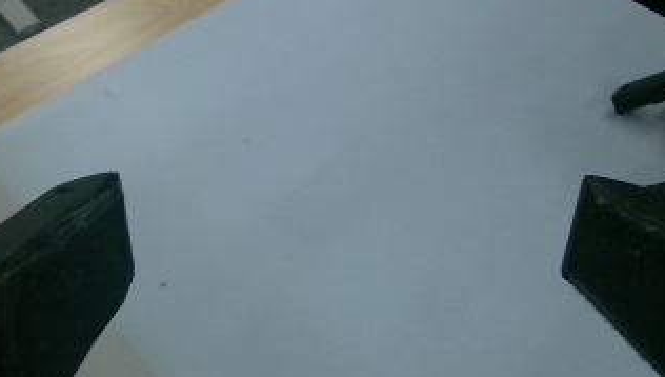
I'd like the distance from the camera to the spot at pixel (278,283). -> ~26.9 cm
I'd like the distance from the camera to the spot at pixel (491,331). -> ~26.1 cm
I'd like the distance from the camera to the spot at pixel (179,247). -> ~27.7 cm
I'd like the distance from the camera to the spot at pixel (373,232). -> ~29.0 cm
